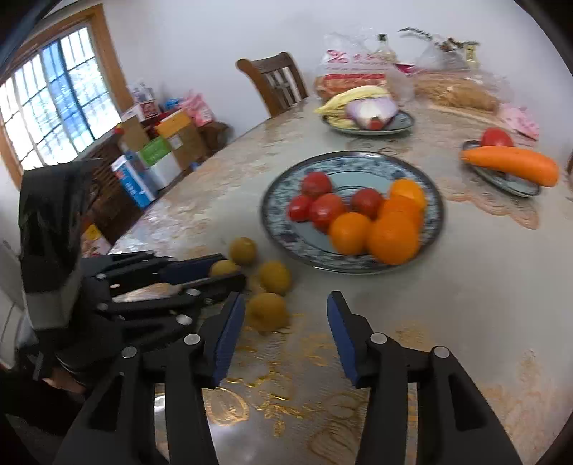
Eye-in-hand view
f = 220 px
Camera-to-spot at (246, 392) range? Round it. Tell me briefly. Answer: I'd estimate 12 cm.
distance the spot at (116, 149) and the spot at (266, 75)
Round it. Tell me briefly. Answer: Just about 147 cm.
Range to the spot at (292, 190)? Round it. Tell me briefly. Answer: Roughly 24 cm from the viewpoint.
Camera distance of the spot at (218, 112)? Round it. Tell me briefly. Answer: Roughly 145 cm.
What distance is the spot at (100, 271) from the camera at? Round it. Tell me briefly. Answer: Roughly 12 cm from the viewpoint.
How far do you reckon the spot at (246, 392) is from the spot at (292, 190)? Round it. Tell me briefly. Answer: Roughly 20 cm.
